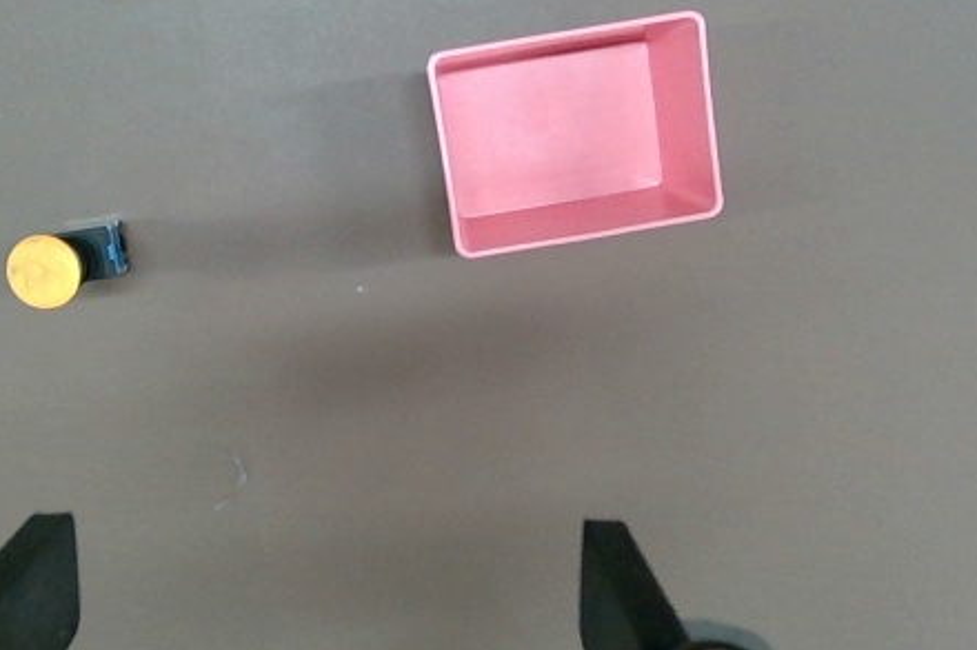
Where is the yellow button at (58,267) left-right relative to the gripper fingers, and how far (m)? Roughly is fine. Use signs: + is right.
Answer: -0.16
the move, not forward, that aims the claw at the pink box at (691,114) (m)? Roughly is fine. Positive means right and up.
Answer: [0.18, 0.09]
how far do the fingers have to go forward to get to the yellow button at (58,267)
Give it in m. Roughly is fine.
Answer: 0.28
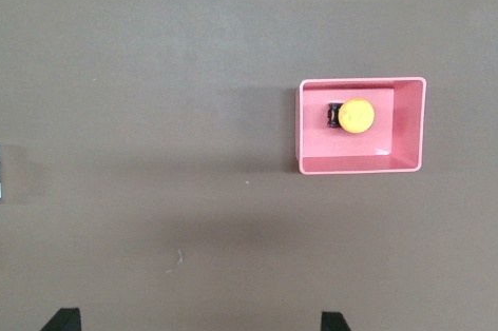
Where is the yellow button at (355,115) left-right relative to the gripper fingers, and how far (m)? Roughly is fine. Count right as positive.
Answer: 0.15
the move, not forward, that aims the claw at the pink box at (414,124) (m)? Roughly is fine. Use signs: + is right and up.
Answer: [0.23, 0.08]
how far do the fingers have to go forward to get to the yellow button at (355,115)
Give it in m. Roughly is fine.
Answer: 0.30
